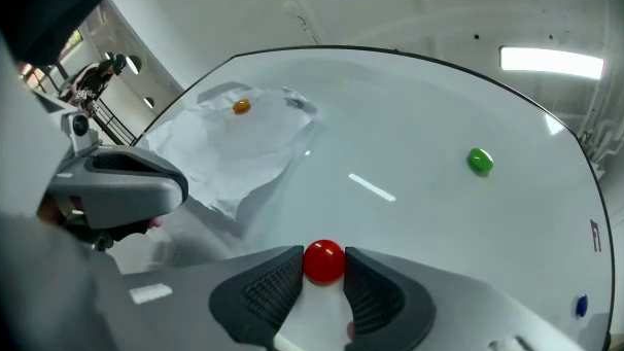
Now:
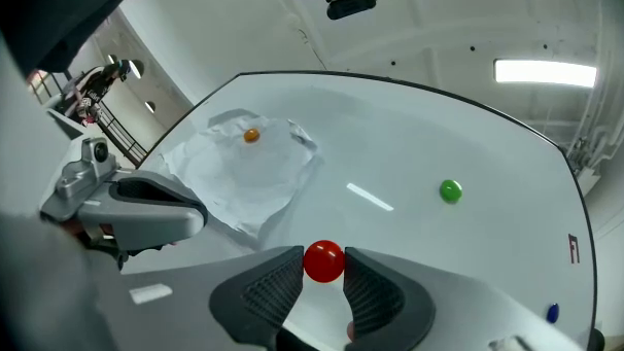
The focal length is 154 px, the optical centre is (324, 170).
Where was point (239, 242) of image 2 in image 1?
[218, 226]
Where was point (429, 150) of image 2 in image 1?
[448, 118]
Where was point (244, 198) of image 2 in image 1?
[227, 171]
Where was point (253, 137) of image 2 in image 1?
[243, 108]
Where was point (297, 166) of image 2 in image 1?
[291, 132]
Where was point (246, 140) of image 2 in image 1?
[235, 112]
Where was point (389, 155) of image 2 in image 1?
[403, 121]
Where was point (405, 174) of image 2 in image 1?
[423, 141]
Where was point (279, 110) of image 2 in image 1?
[274, 81]
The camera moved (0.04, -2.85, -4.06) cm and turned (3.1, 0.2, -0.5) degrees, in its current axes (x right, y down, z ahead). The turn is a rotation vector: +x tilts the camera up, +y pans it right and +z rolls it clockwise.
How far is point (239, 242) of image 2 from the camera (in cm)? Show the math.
Same point in image 1: (218, 226)
Lens distortion: too large to triangulate
Estimated depth ≈ 16.5 cm
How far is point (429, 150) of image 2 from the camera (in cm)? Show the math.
Same point in image 1: (448, 118)
Lens distortion: too large to triangulate
Estimated depth ≈ 21.5 cm
